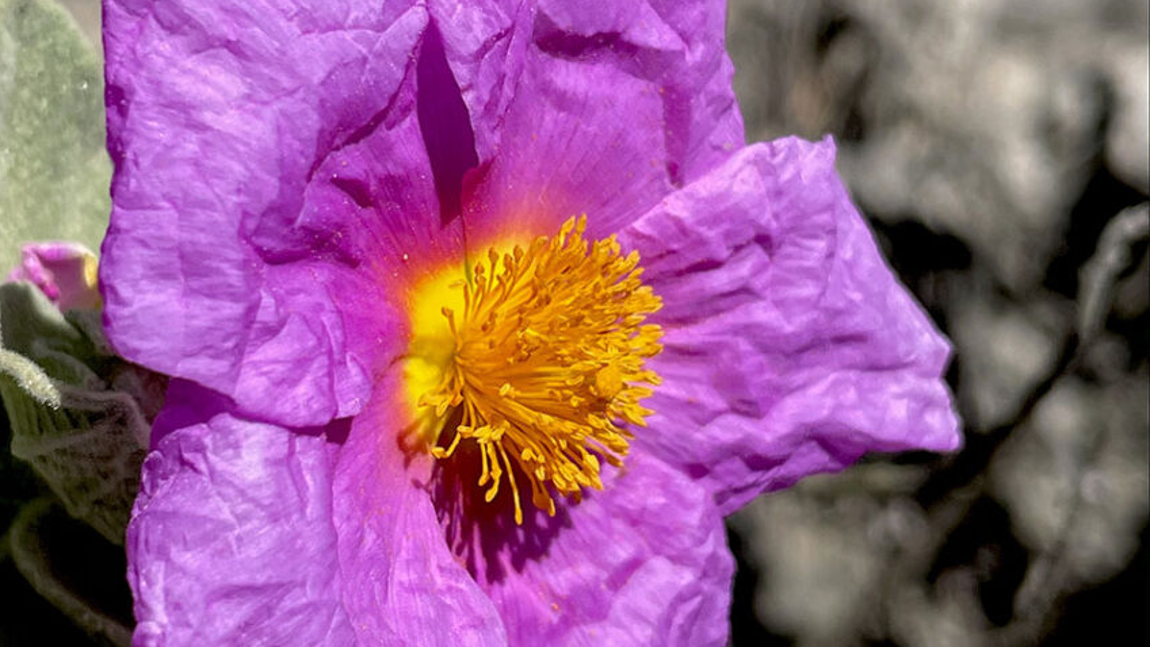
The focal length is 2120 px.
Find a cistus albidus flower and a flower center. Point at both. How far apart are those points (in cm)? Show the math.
Cistus albidus flower: at (465, 362), depth ≈ 10.6 cm
Flower center: at (533, 363), depth ≈ 10.5 cm
Difference in the image plane ≈ 0.3 cm
Depth difference = 10.6 − 10.5 = 0.1 cm
Straight-line distance = √(difference in the image plane² + depth difference²) = √(0.3² + 0.1²) = 0.3 cm
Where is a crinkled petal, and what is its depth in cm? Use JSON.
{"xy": [253, 144], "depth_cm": 8.9}
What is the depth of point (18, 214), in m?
0.11
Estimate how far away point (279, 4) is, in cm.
9.0
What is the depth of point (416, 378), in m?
0.11
